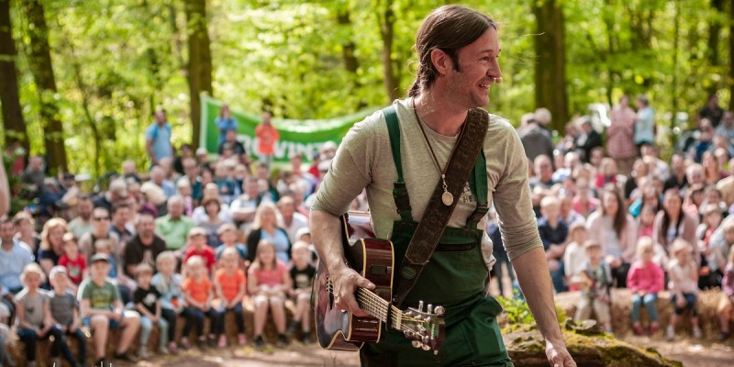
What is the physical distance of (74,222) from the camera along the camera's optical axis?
1310 centimetres

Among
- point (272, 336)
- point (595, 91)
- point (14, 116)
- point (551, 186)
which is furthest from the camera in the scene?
point (595, 91)

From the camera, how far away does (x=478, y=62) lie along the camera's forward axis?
11.6ft

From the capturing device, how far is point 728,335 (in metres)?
12.1

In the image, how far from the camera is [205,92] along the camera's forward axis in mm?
23047

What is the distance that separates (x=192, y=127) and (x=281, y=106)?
508 cm

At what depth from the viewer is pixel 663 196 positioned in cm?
1505

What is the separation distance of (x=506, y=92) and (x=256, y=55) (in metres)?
7.43

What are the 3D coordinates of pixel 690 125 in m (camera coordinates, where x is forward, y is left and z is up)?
(27.59, -8.09, 1.46)

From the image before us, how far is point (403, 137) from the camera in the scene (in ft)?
11.8

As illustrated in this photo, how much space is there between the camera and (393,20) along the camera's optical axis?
21.9 m

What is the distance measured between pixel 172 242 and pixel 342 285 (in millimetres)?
10299

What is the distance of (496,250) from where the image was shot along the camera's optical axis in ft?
43.4

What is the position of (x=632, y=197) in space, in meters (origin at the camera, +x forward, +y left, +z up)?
(16.05, -3.86, -0.21)

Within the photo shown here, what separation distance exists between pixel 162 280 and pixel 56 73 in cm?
1611

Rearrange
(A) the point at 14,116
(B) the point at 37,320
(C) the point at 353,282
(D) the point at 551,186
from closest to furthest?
(C) the point at 353,282, (B) the point at 37,320, (D) the point at 551,186, (A) the point at 14,116

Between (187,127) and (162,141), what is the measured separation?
44.9 ft

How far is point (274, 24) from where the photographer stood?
25578 mm

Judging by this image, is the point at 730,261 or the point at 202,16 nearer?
the point at 730,261

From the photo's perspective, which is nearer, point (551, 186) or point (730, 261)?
point (730, 261)

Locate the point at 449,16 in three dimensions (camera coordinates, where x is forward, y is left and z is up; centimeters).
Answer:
(355, -26, 54)

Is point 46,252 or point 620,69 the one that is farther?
point 620,69

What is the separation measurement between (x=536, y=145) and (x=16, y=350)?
9.71 meters
